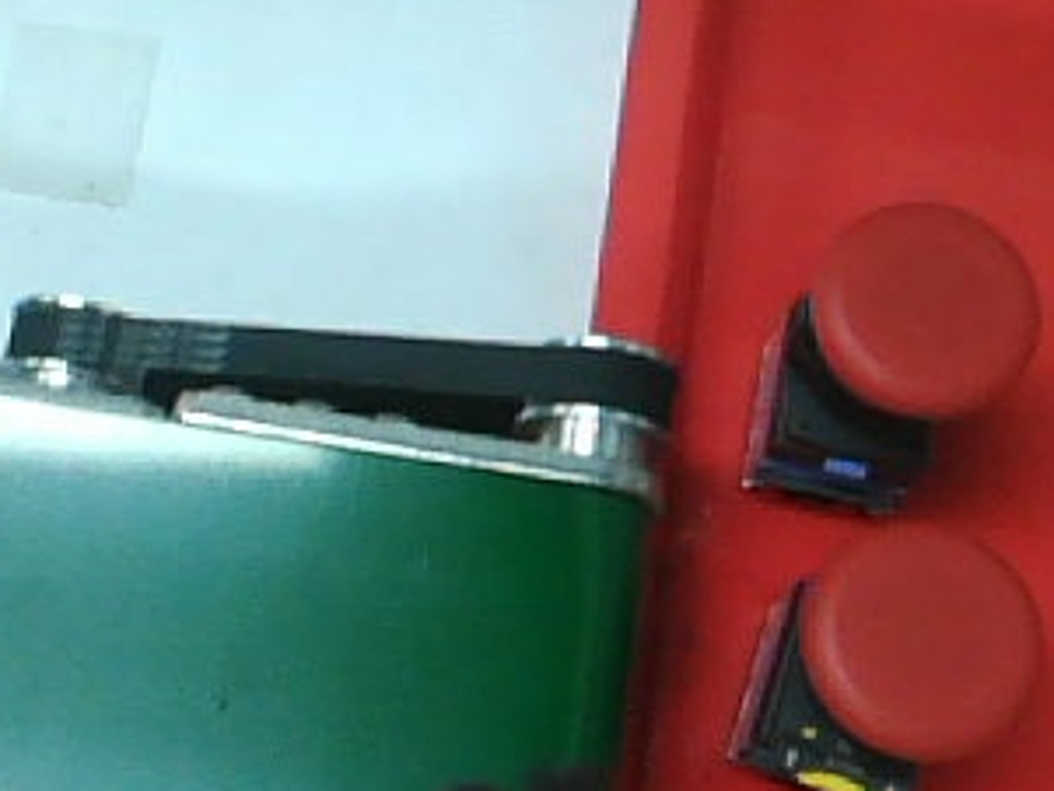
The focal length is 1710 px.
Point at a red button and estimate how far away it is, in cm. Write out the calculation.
Location: (922, 295)
Endpoints: (845, 232), (1004, 391)
Span in pixels = sqrt((1004 - 845)^2 + (391 - 232)^2) = 225 px
Actual span: about 3.7 cm
Depth = focal length * actual span / span in pixels = 1710 * 3.7 / 225 = 28.1 cm
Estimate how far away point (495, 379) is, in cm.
28.7
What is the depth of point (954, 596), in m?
0.271
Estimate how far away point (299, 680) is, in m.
0.269
